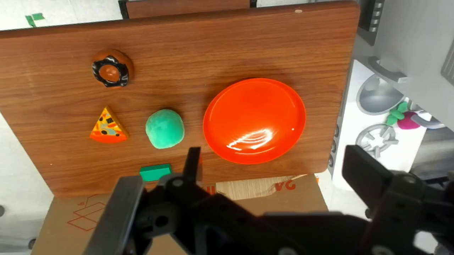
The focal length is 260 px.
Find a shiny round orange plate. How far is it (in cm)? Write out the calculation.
Location: (255, 110)
Opposite edges: (203, 121), (305, 121)
Size in the image = 305 - 203 = 102 px
True size ≈ 18.4 cm
Distance = focal length · true size / size in the image = 260 · 18.4 / 102 = 46.9 cm
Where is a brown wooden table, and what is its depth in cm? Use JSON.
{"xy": [170, 52], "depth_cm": 39.6}
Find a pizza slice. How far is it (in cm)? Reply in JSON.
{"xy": [109, 128], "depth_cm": 44.7}
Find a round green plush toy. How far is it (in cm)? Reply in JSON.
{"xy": [165, 128], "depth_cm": 41.0}
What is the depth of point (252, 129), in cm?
48.7
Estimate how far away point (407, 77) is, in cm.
55.0
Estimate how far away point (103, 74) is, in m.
0.383
